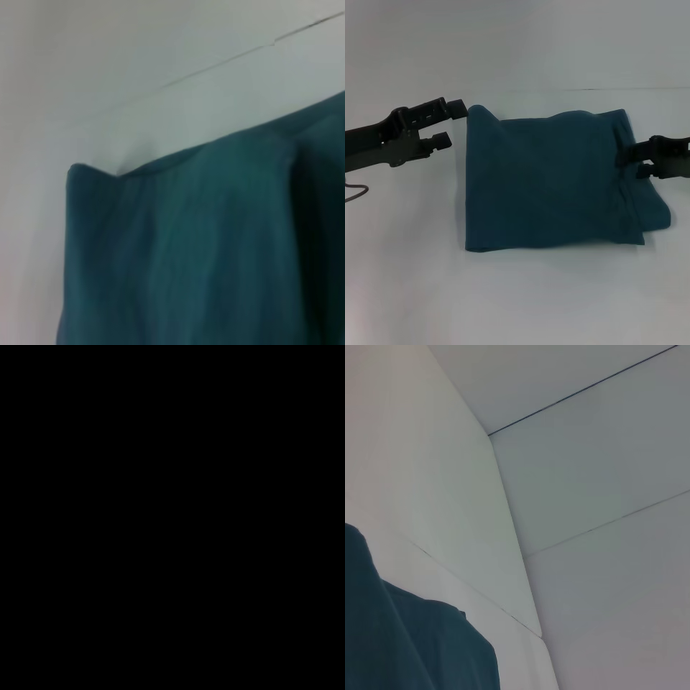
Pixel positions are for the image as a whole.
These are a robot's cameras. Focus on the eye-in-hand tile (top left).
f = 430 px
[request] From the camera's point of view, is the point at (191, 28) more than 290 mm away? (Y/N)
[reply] Y
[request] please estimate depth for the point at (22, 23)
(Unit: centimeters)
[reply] The depth is 72.6 cm.
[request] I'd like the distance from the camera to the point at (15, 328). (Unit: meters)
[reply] That's 0.432 m.
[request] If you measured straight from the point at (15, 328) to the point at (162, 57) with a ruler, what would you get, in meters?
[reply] Estimated: 0.300 m.
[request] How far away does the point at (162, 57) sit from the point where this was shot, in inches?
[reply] 16.9 in or so.
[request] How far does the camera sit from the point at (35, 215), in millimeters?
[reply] Looks like 484 mm.
